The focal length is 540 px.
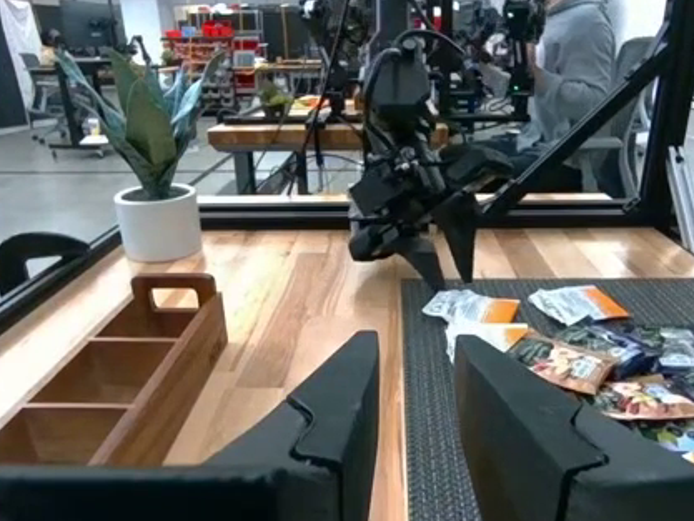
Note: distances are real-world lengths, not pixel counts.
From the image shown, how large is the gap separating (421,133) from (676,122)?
37.1 cm

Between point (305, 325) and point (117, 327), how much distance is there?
161 millimetres

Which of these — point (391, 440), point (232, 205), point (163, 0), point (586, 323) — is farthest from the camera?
point (163, 0)

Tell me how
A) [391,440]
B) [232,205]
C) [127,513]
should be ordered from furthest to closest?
[232,205], [391,440], [127,513]

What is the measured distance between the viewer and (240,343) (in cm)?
48.3

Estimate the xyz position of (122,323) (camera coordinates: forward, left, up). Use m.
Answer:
(0.438, 0.178, -0.050)

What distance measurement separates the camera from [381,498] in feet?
0.998

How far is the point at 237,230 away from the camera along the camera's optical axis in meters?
0.790

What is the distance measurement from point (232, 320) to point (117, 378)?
14.1cm

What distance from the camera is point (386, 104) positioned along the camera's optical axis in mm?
505

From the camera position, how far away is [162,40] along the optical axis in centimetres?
424.6

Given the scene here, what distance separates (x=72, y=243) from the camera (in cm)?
67.2

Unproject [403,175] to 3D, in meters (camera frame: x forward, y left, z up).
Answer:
(0.519, -0.055, 0.082)

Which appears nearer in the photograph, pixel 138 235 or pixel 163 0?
pixel 138 235

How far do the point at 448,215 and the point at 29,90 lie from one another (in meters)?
5.292

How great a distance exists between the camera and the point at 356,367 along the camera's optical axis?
8.7cm

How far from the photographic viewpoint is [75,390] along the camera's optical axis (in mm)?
378

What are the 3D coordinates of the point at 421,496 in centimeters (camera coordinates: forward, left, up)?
(30.3, -4.3, -13.5)

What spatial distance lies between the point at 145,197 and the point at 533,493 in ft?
2.306

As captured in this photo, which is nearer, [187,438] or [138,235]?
[187,438]

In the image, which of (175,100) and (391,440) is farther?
(175,100)

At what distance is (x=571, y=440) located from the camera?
0.061m

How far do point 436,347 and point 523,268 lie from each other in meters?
0.203
